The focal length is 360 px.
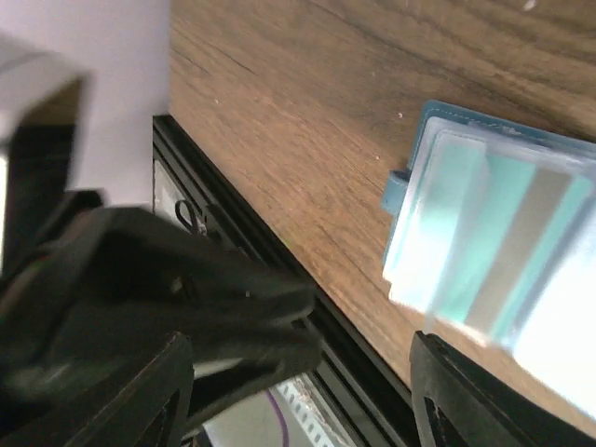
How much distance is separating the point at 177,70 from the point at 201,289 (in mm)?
376

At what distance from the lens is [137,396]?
6.8cm

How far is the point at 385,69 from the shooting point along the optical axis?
0.20 m

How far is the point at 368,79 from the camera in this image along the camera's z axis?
0.704 feet

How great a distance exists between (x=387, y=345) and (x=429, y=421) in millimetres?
173

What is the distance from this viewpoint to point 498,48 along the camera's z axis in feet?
0.51

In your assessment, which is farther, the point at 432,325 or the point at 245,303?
the point at 432,325

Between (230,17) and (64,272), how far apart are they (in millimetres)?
290

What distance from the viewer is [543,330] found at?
0.504 feet

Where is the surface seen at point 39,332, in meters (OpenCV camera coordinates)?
(-0.064, 0.027, 0.090)

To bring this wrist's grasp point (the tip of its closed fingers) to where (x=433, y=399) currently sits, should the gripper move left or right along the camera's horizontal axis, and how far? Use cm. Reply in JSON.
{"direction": "right", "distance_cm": 3.0}

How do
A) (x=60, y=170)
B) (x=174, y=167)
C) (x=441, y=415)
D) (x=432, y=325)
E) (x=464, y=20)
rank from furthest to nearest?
(x=174, y=167) > (x=432, y=325) > (x=464, y=20) > (x=60, y=170) > (x=441, y=415)

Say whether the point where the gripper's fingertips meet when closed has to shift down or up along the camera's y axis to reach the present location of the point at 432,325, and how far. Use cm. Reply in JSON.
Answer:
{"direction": "down", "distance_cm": 2.7}

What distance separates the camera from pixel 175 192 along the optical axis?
0.54 metres

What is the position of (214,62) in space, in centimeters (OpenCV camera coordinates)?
(-8.1, -15.9, 35.8)

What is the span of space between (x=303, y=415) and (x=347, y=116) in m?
0.29

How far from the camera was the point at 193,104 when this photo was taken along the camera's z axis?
42.0cm

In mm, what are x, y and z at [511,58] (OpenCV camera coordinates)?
(92, -70, 153)

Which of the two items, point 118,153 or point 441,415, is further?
point 118,153

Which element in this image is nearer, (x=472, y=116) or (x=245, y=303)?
(x=245, y=303)

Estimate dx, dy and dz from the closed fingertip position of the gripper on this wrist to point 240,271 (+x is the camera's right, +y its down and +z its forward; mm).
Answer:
(-23, -16, 43)

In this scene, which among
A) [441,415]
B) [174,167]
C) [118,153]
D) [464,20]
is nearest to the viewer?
[441,415]

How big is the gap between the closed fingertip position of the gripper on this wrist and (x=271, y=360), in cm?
3.4

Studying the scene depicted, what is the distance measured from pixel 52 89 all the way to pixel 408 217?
15.6 centimetres

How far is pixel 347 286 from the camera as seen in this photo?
27.2 centimetres

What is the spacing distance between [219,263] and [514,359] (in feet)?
0.51

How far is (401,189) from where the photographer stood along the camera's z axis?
0.634ft
